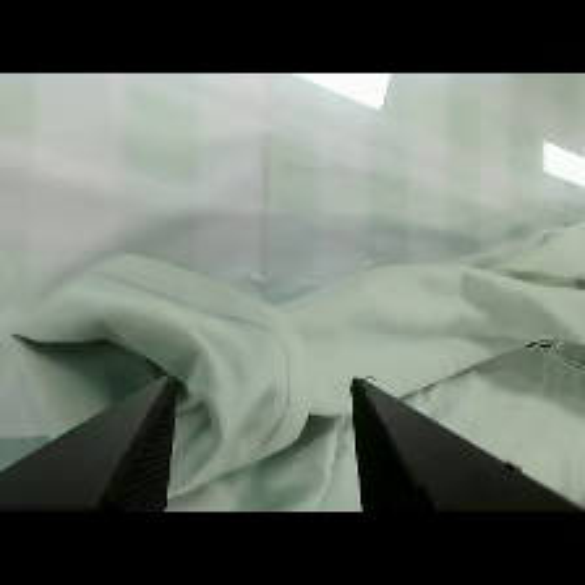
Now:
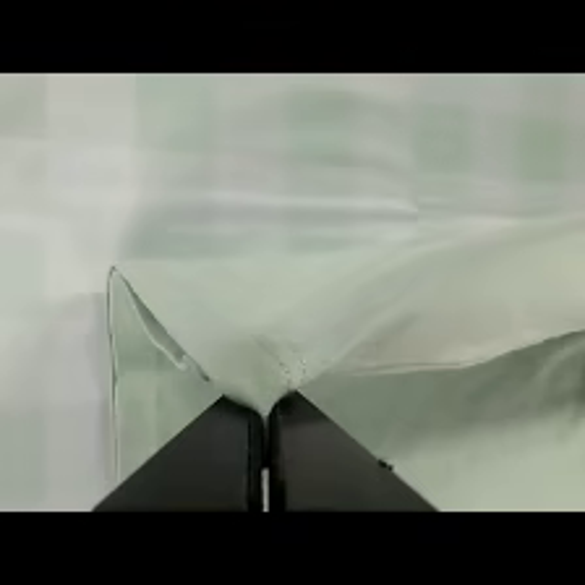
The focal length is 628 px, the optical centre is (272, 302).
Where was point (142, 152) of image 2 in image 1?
out of view
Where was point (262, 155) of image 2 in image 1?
out of view
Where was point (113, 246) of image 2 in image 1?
out of view
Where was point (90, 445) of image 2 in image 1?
out of view
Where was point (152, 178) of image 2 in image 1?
out of view
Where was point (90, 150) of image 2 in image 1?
out of view
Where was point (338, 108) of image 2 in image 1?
out of view
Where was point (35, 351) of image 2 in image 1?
out of view
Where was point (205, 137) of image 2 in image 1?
out of view
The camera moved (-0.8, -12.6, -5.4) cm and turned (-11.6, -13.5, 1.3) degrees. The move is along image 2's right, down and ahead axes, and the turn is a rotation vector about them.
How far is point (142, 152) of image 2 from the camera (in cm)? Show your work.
In image 1: out of view, so can't triangulate
Depth ≈ 29.5 cm
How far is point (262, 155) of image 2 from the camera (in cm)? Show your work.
In image 1: out of view, so can't triangulate
Depth ≈ 32.0 cm
